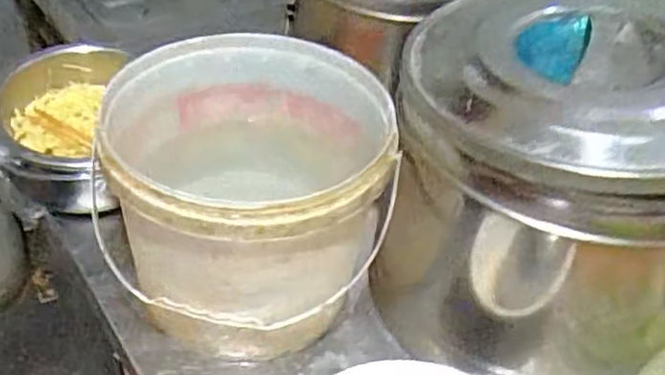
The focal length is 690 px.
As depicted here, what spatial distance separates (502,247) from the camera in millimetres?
563

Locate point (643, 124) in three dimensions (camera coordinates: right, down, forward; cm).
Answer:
(18.9, -3.8, 43.9)

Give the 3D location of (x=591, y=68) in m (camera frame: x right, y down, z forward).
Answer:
(0.175, -0.080, 0.489)

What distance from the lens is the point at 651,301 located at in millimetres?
549

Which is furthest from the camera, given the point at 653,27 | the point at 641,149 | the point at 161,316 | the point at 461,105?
the point at 161,316

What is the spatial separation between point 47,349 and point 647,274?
1.257 meters

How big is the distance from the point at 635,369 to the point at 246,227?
1.103 feet

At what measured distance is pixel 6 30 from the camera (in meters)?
1.291

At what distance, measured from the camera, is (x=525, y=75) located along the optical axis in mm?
488

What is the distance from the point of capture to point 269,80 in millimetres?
624

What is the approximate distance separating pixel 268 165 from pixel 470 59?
22.7 cm

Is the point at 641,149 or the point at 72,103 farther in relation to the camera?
the point at 72,103

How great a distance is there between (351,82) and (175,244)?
0.696 feet

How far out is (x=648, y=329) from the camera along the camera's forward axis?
55.3 centimetres

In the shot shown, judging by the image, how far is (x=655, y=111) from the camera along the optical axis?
0.445 meters

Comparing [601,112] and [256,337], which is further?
[256,337]

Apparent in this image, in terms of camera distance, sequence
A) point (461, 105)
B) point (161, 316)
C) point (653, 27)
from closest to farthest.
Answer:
point (461, 105), point (653, 27), point (161, 316)

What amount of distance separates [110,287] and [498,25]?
15.91 inches

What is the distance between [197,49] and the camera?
58.8 centimetres

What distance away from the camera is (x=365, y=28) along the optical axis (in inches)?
26.42

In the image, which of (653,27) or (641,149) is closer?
(641,149)

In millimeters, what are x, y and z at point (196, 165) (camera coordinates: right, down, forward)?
(-129, -20, 643)
